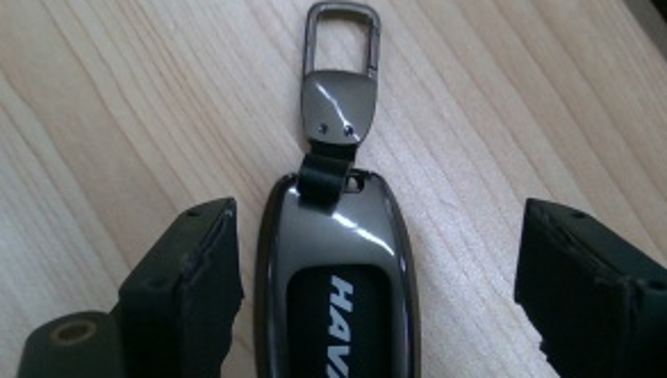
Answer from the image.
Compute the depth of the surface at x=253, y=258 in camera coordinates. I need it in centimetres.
13.7 cm

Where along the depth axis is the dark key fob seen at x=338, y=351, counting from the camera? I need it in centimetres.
12.6 cm

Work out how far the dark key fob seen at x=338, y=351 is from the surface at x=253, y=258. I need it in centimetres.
3.4 cm

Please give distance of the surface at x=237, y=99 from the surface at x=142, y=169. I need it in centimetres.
3.3 cm

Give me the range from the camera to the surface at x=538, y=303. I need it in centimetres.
9.0 cm

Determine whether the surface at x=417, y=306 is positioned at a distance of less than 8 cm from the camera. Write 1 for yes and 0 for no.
0

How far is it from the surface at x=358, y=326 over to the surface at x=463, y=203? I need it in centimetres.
4.8 cm

